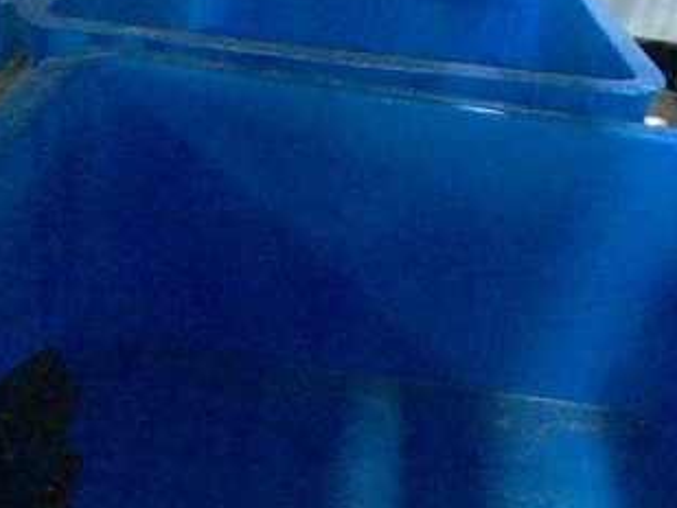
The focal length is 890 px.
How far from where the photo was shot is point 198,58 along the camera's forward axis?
1.306ft

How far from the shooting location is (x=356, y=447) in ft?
1.40

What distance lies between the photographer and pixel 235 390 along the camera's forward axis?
0.45m

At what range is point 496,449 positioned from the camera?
1.421 feet

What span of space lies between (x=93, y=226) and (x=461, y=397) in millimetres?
200

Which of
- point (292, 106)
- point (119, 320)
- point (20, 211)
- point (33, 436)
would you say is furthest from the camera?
point (119, 320)

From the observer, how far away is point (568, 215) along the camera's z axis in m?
0.41

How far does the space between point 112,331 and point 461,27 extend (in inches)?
19.61

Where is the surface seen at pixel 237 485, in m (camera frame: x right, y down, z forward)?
(-0.044, 0.102, 0.402)

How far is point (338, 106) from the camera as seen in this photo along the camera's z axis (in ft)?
1.28

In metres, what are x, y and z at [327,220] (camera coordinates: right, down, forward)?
(-0.005, -0.016, 0.418)

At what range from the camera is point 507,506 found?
40.7cm

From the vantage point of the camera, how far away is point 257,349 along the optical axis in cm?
46.0

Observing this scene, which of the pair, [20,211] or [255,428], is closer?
[20,211]

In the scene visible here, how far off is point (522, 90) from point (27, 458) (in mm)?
355

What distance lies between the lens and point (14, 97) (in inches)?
13.74

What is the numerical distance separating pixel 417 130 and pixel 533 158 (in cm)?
5.4

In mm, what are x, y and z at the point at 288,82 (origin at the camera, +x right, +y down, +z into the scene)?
(-22, -76, 390)

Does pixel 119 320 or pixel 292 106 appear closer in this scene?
pixel 292 106

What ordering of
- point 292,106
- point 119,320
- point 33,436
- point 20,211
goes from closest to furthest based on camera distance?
point 33,436, point 20,211, point 292,106, point 119,320

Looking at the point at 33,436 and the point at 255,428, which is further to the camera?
the point at 255,428

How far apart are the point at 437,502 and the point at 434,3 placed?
53.1 cm
